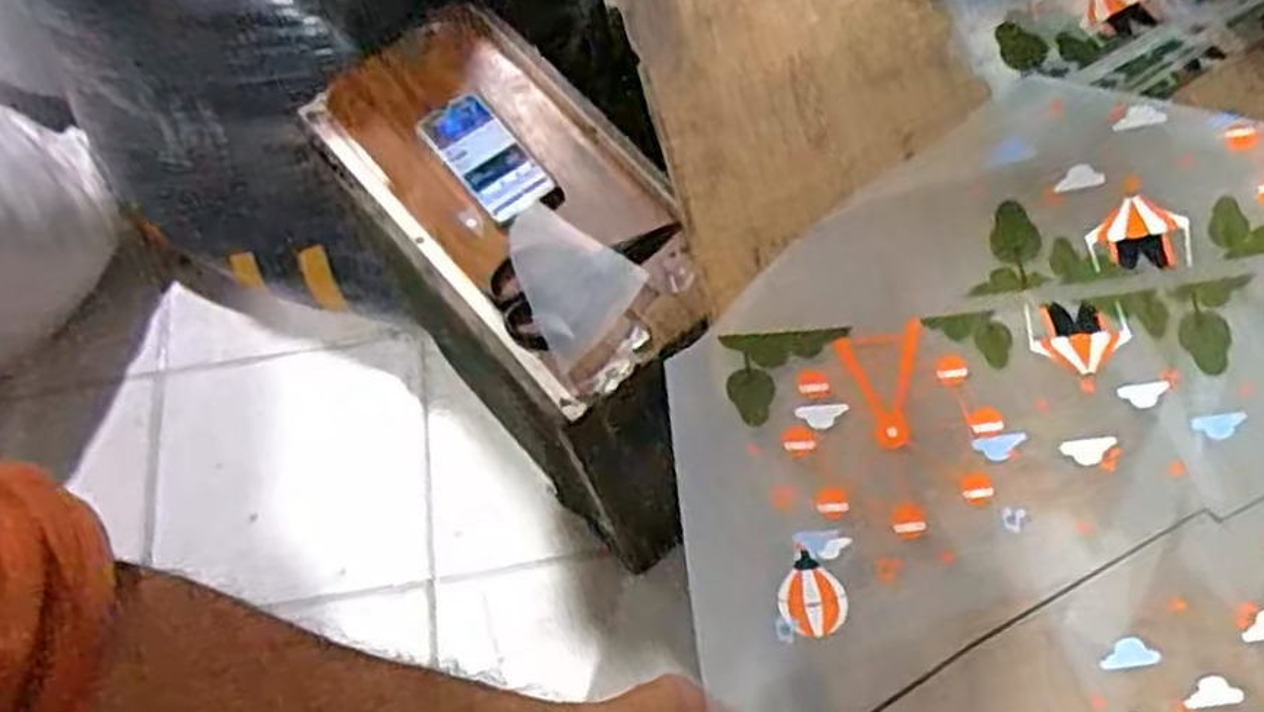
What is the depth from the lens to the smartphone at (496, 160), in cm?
97.1
